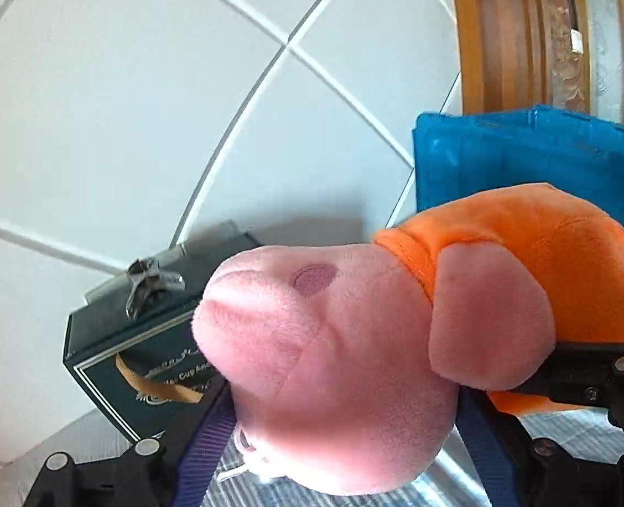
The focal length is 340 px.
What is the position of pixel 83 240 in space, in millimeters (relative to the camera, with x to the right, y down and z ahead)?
(-308, -25, 383)

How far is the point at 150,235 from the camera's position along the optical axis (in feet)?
1.459

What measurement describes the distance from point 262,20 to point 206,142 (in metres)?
0.213

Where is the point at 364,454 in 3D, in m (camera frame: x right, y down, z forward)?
(0.014, 0.057, 0.085)

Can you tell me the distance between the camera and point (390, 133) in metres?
0.665

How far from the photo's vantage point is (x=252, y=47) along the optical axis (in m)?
0.441

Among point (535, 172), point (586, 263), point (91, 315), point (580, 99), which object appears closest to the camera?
point (586, 263)

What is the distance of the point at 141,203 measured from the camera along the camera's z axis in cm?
42.5

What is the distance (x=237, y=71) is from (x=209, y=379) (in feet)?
1.388

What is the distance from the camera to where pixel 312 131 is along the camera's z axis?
55.6 cm

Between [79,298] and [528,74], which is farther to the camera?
[528,74]

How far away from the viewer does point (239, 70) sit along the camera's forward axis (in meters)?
0.444

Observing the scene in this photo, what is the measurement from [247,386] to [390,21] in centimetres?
71.8

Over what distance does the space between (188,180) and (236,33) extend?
231 mm

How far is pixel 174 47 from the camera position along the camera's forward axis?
1.231 feet

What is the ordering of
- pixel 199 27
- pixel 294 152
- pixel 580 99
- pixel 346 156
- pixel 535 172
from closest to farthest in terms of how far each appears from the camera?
pixel 535 172 < pixel 199 27 < pixel 294 152 < pixel 346 156 < pixel 580 99

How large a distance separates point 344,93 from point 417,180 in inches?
9.48

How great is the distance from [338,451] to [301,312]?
4.3 cm

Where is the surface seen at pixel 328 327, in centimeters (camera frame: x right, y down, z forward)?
(0.5, 2.1, 9.7)

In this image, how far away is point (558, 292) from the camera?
0.311 feet

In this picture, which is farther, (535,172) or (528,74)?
(528,74)

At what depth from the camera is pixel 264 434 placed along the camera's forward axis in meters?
0.090

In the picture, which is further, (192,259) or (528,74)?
(528,74)
